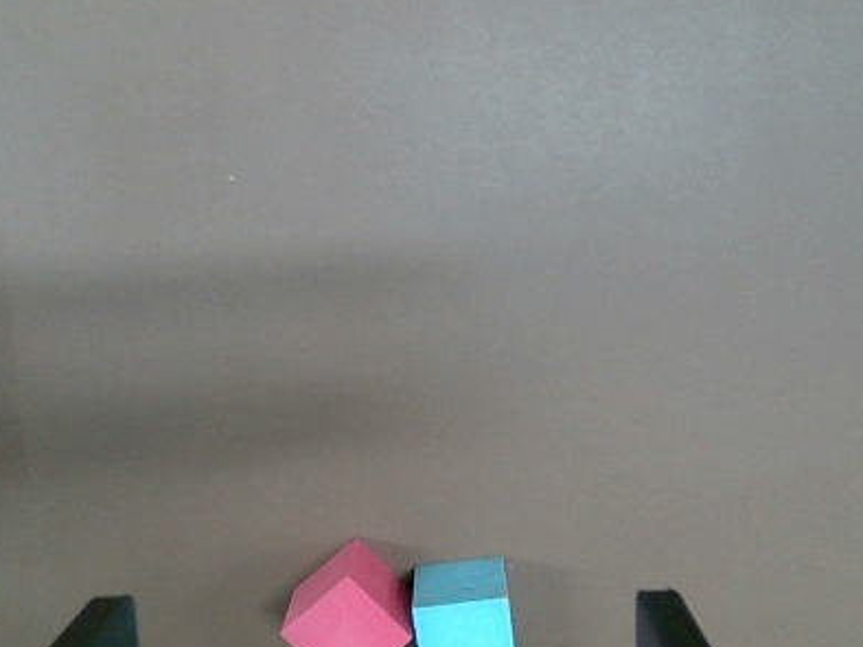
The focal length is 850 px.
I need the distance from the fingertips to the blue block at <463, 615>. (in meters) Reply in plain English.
Measured at the fingertips, my distance to the blue block at <463, 615> is 0.398 meters.

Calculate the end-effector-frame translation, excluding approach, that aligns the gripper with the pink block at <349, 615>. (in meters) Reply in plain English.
To point right at the pink block at <349, 615>, I need to shift 0.046 meters left and 0.182 meters down.

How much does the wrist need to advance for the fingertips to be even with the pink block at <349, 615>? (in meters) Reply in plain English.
In the gripper's forward direction, the gap from the tips to the pink block at <349, 615> measures 0.349 meters.

